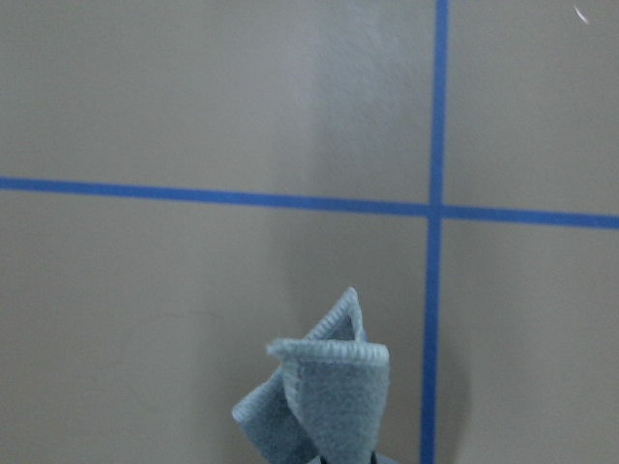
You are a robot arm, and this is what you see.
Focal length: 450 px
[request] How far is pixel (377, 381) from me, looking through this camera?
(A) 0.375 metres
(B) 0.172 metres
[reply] B
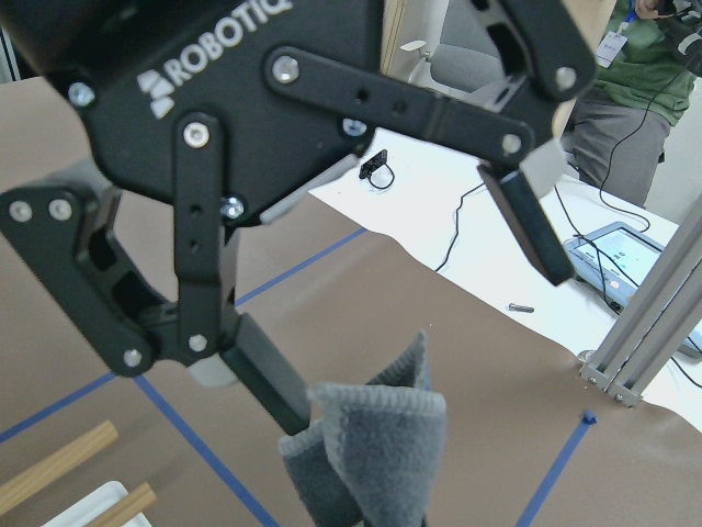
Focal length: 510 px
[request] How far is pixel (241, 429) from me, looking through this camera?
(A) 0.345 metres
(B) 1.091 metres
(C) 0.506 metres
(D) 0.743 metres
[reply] C
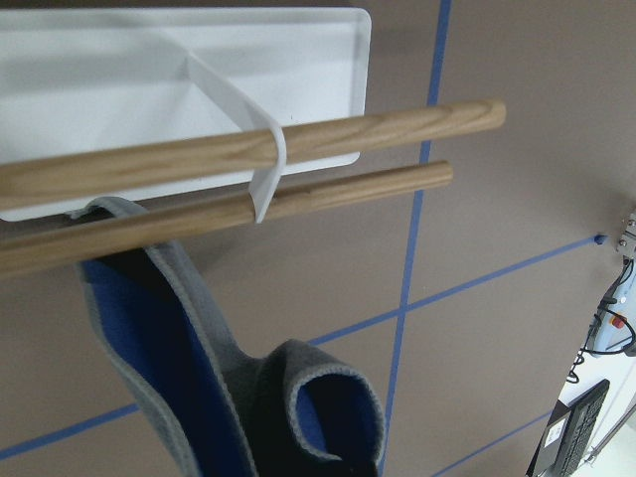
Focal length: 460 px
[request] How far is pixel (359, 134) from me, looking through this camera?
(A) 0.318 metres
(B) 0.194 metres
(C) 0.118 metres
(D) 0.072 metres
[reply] B
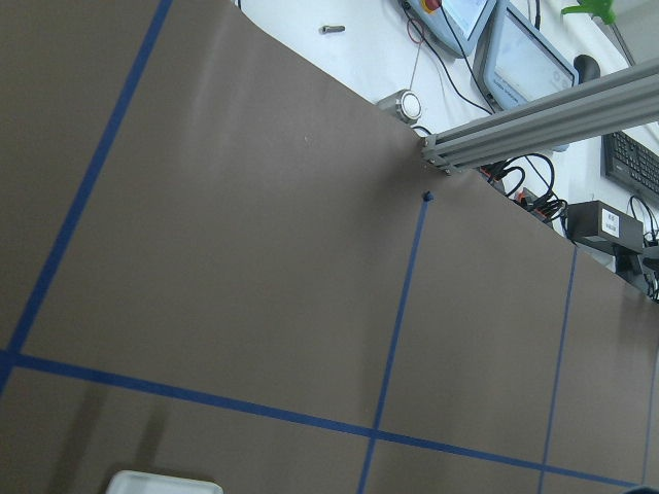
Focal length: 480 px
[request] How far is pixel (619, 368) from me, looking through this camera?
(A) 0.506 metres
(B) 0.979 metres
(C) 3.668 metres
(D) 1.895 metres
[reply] B
